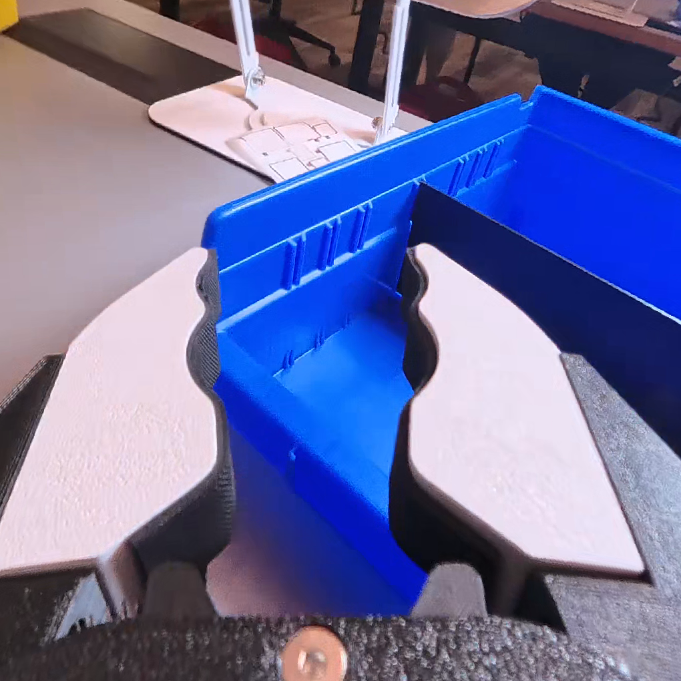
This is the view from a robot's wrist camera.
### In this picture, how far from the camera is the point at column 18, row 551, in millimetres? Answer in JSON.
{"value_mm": 64}

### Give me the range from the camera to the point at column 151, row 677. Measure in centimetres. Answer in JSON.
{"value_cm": 5.1}

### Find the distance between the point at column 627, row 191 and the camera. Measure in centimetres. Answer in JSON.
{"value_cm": 34.5}

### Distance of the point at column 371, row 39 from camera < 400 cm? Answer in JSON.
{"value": true}

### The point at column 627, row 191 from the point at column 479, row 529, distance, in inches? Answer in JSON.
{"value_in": 13.5}

